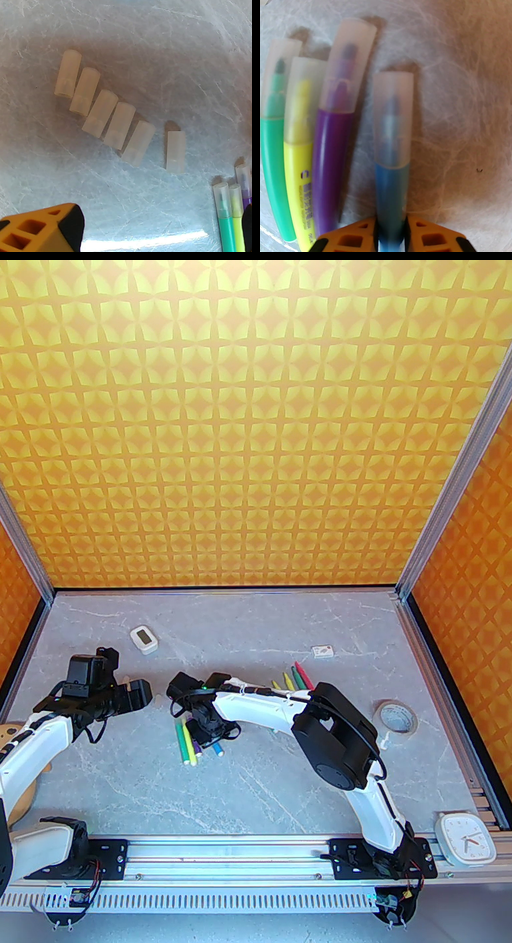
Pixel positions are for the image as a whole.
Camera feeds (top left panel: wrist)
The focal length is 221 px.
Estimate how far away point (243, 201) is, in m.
0.203
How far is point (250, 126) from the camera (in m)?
0.229
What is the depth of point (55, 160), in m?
0.155
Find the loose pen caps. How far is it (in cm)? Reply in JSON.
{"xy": [107, 113], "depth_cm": 16.9}
